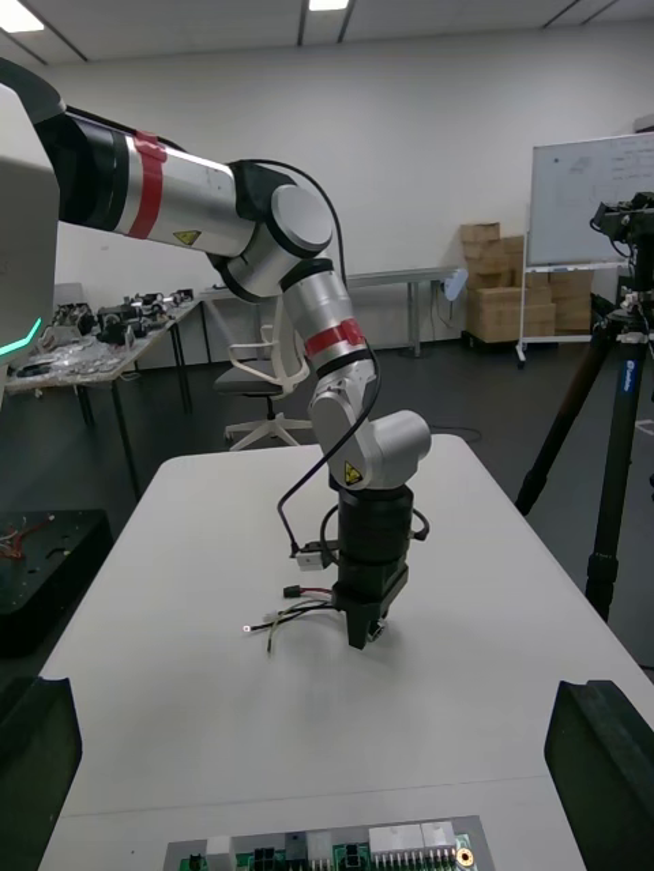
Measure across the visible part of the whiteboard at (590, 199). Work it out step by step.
True size ≈ 88.6 cm
Endpoints: (590, 140), (590, 261)
Size in pixels = 261 - 140 = 121 px
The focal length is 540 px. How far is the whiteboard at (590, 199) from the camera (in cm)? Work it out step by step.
Depth = focal length * true size / size in pixels = 540 * 88.6 / 121 = 395.4 cm
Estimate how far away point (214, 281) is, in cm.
489.3
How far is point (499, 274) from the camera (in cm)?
479.2
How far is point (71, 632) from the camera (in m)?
0.751
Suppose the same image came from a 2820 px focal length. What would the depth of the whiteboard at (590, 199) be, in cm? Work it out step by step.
Depth = focal length * true size / size in pixels = 2820 * 88.6 / 121 = 2064.9 cm
